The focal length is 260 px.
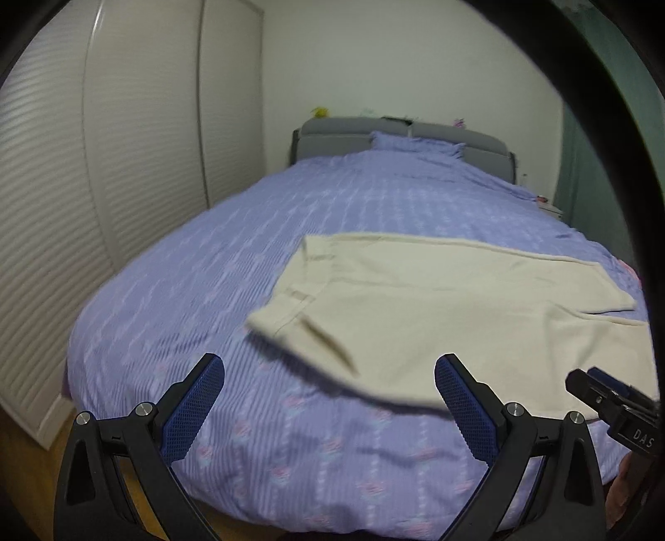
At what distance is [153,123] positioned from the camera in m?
0.941

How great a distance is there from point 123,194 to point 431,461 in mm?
1456

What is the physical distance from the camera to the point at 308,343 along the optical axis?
0.292m

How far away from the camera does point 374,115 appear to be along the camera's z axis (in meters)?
1.838

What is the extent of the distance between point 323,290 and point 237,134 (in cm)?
198.6

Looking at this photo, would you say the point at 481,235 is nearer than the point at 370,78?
Yes

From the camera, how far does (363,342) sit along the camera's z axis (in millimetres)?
303

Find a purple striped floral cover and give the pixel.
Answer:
(316, 228)

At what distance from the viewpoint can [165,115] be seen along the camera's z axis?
1.003 meters

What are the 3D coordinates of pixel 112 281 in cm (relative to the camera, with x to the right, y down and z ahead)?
(-51.0, -0.6, 43.9)

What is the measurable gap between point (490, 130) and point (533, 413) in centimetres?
236.5

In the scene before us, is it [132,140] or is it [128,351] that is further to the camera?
[132,140]

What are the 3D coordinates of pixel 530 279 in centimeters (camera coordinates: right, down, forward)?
(41.6, -0.9, 41.5)

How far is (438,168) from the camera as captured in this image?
1.358 meters

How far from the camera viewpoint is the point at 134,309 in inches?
14.52

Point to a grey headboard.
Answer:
(395, 125)

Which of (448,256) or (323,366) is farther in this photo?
(448,256)

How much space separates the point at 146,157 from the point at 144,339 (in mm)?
1225

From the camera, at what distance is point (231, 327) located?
342mm
